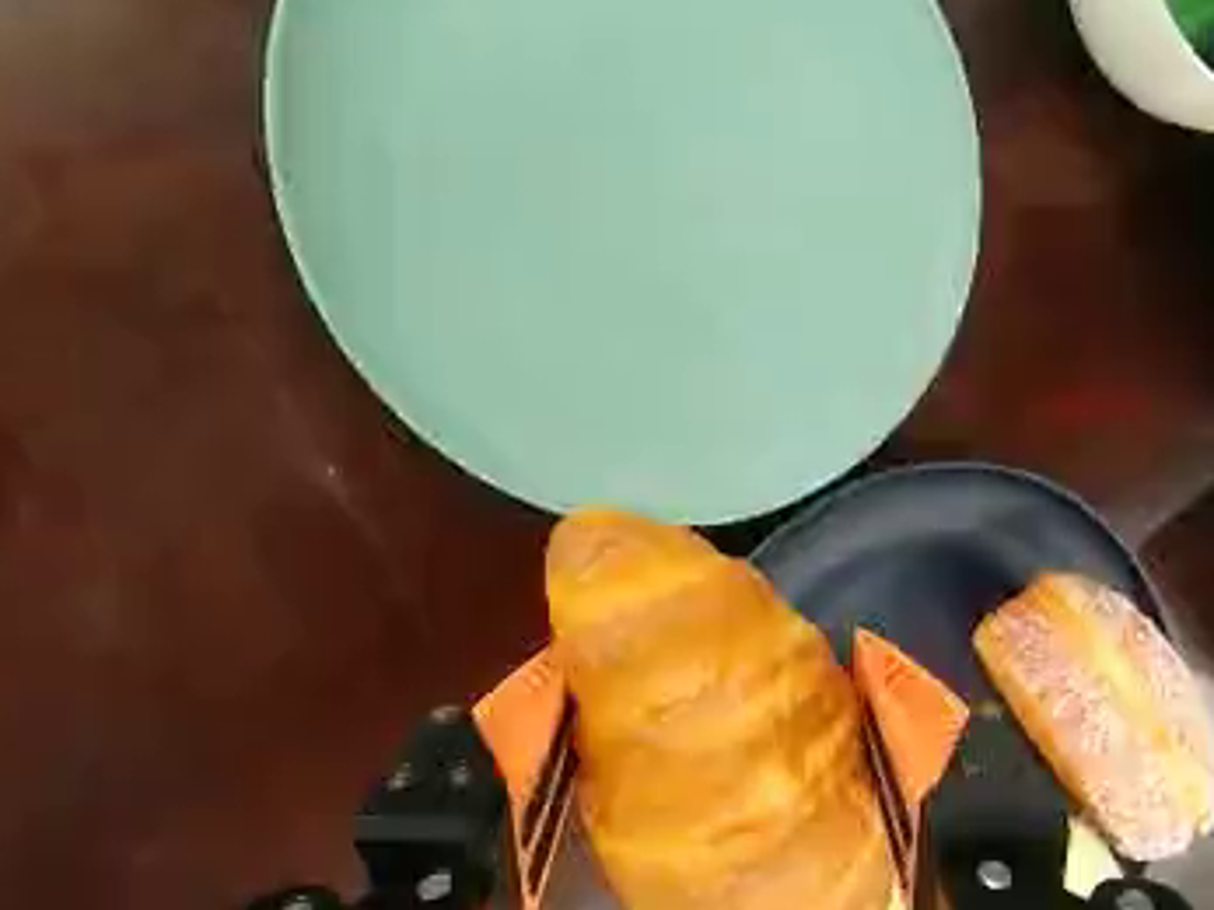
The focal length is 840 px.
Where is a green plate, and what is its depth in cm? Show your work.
Location: (624, 127)
Edges: (271, 147), (974, 147)
Apparent size = 974 - 271 = 703 px
Real size ≈ 25.2 cm
Depth = focal length · real size / apparent size = 840 · 25.2 / 703 = 30.1 cm
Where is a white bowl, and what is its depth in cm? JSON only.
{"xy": [1135, 47], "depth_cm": 32.5}
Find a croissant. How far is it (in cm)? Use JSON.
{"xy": [732, 820], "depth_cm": 15.8}
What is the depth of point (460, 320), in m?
0.281
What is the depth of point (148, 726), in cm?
26.9
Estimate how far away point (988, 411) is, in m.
0.367
